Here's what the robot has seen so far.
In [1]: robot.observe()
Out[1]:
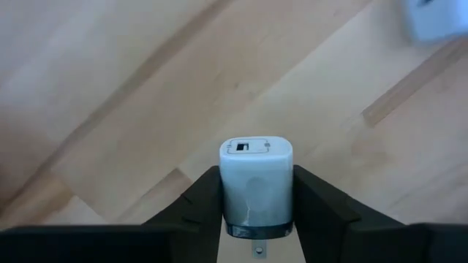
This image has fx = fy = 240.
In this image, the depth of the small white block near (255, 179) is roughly 0.084 m.
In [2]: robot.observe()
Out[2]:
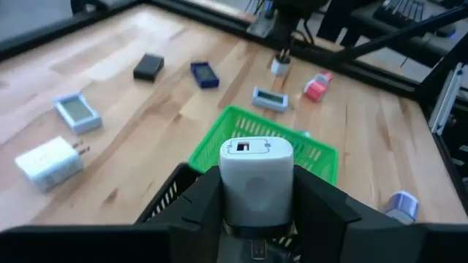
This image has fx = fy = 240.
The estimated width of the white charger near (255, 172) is 0.025 m.
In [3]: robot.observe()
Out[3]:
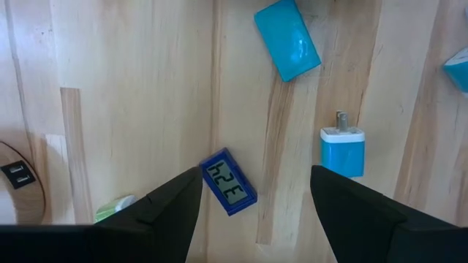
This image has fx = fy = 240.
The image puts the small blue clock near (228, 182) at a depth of 0.235 m.
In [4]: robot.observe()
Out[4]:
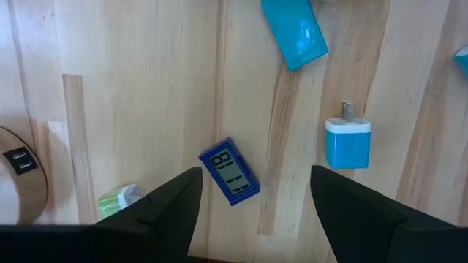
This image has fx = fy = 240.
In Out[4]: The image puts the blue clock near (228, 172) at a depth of 0.234 m.
